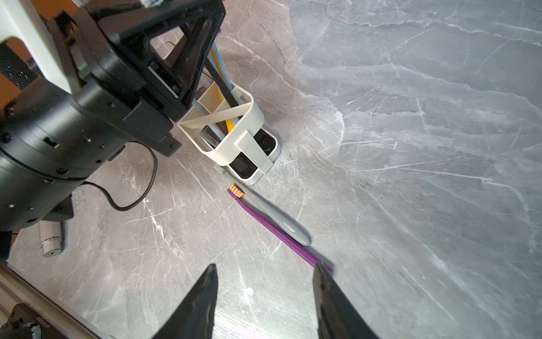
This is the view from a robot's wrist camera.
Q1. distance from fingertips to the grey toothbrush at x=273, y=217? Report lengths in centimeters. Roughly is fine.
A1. ~17 centimetres

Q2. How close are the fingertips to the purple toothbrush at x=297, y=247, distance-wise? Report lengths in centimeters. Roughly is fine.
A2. ~15 centimetres

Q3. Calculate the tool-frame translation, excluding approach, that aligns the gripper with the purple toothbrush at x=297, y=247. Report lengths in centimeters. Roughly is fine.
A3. Right 4 centimetres, down 10 centimetres

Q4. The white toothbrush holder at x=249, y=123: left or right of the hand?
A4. Left

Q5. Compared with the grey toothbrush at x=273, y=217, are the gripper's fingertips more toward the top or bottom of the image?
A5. Bottom

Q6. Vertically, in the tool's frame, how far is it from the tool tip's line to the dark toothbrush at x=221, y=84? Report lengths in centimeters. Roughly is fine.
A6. Up 7 centimetres

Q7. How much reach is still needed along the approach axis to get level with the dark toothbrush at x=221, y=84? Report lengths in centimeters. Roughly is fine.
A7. ~15 centimetres

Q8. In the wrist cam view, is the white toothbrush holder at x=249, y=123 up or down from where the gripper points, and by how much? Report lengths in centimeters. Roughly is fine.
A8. Up 3 centimetres

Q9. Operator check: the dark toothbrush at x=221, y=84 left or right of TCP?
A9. Left

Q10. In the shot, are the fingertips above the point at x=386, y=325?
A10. Yes

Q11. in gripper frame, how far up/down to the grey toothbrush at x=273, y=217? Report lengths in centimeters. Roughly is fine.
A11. Down 9 centimetres

